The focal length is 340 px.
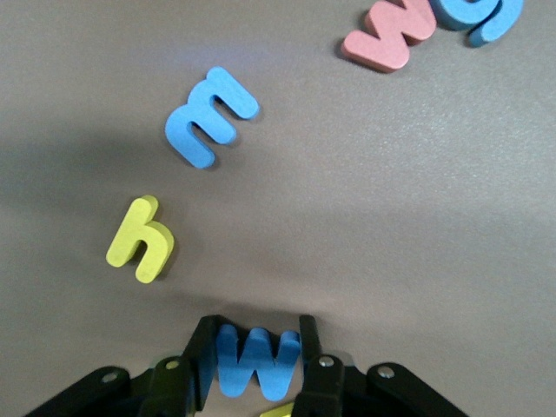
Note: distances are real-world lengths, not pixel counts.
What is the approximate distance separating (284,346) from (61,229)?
114mm

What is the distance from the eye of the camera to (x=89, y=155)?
0.146 m

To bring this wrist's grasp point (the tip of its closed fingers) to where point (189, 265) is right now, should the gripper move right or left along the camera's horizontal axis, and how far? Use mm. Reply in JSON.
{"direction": "left", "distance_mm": 30}

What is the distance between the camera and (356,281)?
0.503 feet

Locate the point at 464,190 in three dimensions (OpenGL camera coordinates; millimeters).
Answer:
(80, 8, -145)

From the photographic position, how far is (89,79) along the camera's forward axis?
0.461 feet

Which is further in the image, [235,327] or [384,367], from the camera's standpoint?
[235,327]

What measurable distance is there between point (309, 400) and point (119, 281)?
0.354ft

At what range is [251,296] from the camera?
156mm

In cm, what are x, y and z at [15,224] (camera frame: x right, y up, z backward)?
(-12.1, -0.7, -15.2)

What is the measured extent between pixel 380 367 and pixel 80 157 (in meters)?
0.146

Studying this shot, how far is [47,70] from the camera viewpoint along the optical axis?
14.0 cm

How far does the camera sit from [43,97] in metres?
0.142

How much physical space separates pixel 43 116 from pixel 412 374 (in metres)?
0.176

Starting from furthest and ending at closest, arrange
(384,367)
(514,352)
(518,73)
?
1. (514,352)
2. (518,73)
3. (384,367)

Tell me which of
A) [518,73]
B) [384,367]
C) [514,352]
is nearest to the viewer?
[384,367]

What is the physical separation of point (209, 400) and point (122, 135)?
0.133 metres

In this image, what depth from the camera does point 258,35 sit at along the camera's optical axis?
5.34 inches

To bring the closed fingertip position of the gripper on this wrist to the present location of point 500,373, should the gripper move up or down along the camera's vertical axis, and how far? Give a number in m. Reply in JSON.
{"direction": "down", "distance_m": 0.019}

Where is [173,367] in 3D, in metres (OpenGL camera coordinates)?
(-0.036, -0.054, -0.114)

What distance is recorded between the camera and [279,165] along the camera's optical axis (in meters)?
0.145

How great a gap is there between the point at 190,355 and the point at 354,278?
0.076 m

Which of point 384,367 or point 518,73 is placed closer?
point 384,367

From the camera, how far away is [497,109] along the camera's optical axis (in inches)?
5.46

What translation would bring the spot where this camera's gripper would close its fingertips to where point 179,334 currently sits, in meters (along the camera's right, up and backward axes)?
(-0.037, 0.000, 0.004)

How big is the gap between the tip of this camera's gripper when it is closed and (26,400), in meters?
0.122
